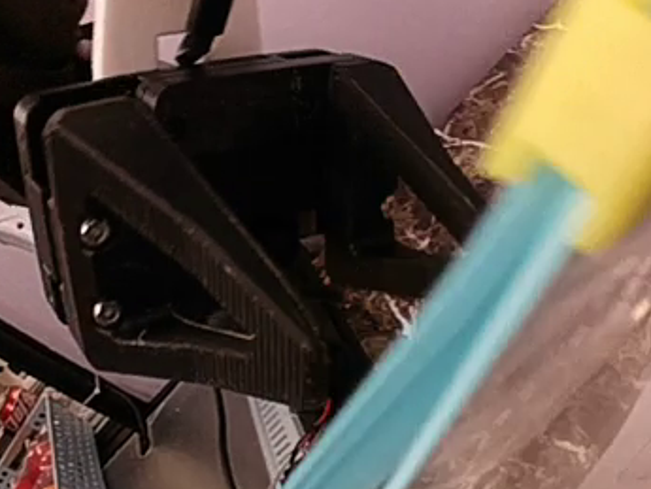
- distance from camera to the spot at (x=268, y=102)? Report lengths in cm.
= 16.9
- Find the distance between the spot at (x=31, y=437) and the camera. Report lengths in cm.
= 79.6
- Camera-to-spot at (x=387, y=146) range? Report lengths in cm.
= 16.5
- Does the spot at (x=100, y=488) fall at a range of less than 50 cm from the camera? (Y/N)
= N
